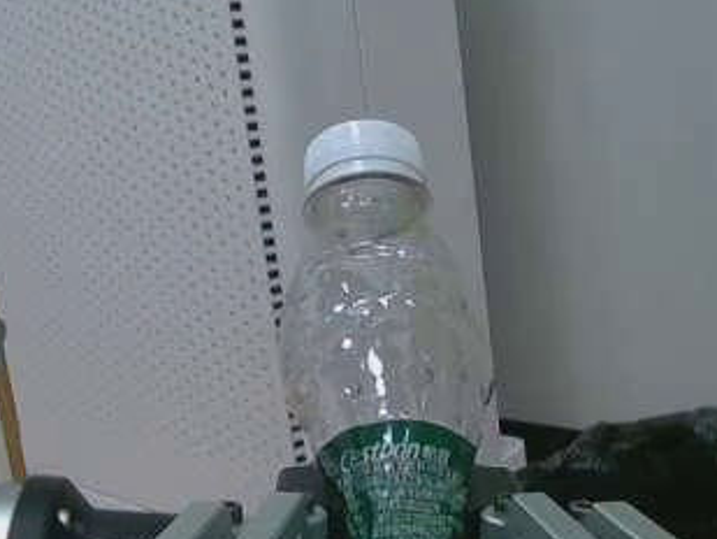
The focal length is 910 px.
Query: Distance of the point at x=479, y=10 from the lens, in centimeters?
Result: 112 centimeters
Query: Distance of the point at x=653, y=351 from the lens, in centimeters?
Result: 106 centimeters
Query: Distance of the point at x=221, y=238 from the lens, in centimeters?
Result: 79 centimeters
Query: Distance of the point at x=110, y=110 from the lens, in centimeters?
Result: 86 centimeters
Query: Distance of the point at x=149, y=444 from the lens, in centimeters?
Result: 94 centimeters
Query: Distance of the point at x=87, y=375 from the lens, in centimeters?
Result: 100 centimeters
Query: Give me the range from the camera to the point at x=63, y=368. I need it in centimeters.
Result: 103 centimeters
Query: I'd like to know the distance between the point at x=149, y=444 and the point at x=479, y=10. I need it in centimeters.
Result: 65 centimeters
